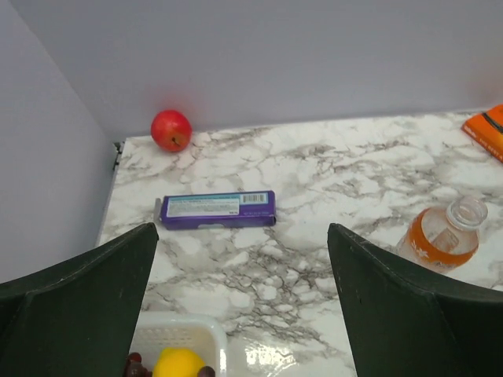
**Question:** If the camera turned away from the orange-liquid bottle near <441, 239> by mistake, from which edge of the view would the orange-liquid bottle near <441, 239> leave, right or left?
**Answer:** Right.

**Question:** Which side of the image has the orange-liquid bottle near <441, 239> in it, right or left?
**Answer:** Right.

